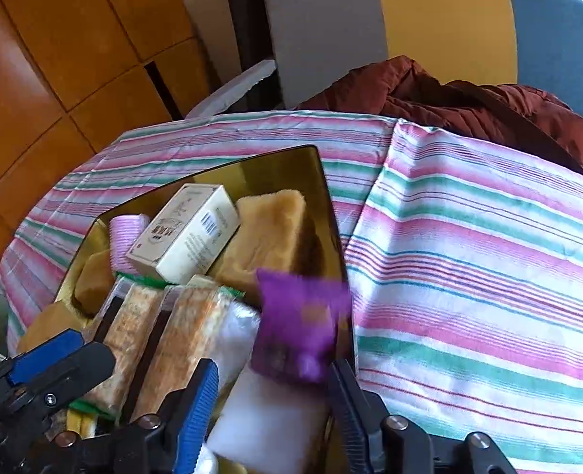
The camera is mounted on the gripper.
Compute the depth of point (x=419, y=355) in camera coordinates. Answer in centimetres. 16.3 cm or so.
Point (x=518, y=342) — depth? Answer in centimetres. It's 14.9 cm away.
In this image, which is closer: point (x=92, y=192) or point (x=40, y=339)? Point (x=40, y=339) sits closer.
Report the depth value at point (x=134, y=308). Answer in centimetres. Somewhere near 17.2 cm.
